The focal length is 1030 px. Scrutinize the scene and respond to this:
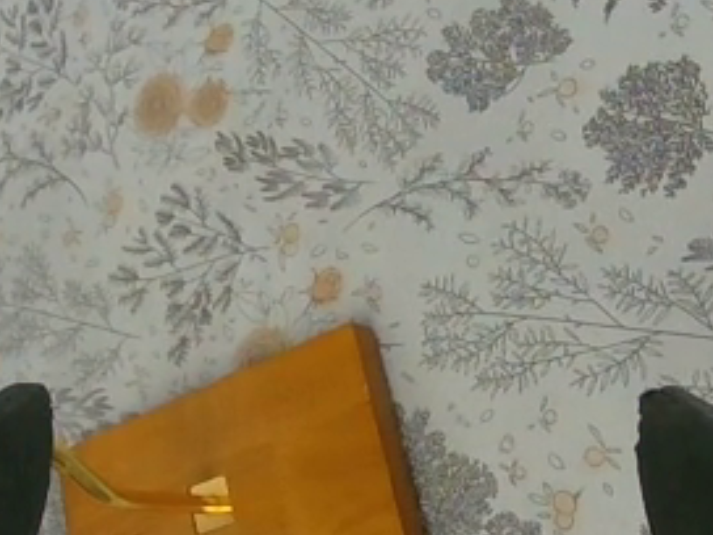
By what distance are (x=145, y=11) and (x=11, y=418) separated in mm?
550

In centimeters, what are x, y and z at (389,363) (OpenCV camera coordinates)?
(1.6, 4.7, 50.4)

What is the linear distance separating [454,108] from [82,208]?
0.26 meters

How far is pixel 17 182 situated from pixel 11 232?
1.34 inches

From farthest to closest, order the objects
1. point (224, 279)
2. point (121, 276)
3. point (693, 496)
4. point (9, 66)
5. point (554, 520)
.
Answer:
point (9, 66) > point (121, 276) > point (224, 279) > point (554, 520) > point (693, 496)

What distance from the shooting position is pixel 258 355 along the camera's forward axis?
1.802ft

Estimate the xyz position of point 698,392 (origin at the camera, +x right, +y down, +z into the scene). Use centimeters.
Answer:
(14.1, 5.1, 42.3)

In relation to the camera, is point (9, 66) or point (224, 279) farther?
point (9, 66)

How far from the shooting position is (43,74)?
0.69m

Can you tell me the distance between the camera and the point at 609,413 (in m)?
0.44

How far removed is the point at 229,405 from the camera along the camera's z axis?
526 mm

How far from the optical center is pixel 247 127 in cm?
58.1

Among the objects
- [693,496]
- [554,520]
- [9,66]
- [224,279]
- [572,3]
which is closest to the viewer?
[693,496]

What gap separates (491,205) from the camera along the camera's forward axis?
0.49 m

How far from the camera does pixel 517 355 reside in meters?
0.47

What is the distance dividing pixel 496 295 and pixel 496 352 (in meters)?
0.03

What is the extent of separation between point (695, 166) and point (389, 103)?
16.3cm

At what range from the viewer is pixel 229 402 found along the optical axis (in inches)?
20.70

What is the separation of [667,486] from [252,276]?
436mm

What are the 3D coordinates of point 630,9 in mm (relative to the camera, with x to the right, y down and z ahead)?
(124, -117, 468)

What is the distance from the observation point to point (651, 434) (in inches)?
5.63

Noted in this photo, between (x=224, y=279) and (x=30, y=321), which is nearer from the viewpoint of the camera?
(x=224, y=279)

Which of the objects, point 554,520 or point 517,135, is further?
point 517,135
